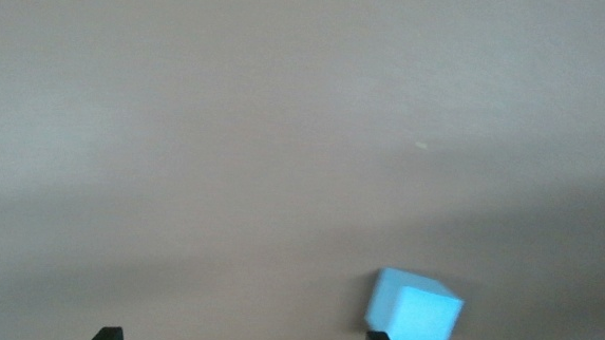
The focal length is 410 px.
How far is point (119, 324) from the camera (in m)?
0.435
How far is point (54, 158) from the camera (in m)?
0.414
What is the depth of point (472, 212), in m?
0.422
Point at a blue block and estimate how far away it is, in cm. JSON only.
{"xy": [414, 317], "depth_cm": 36.8}
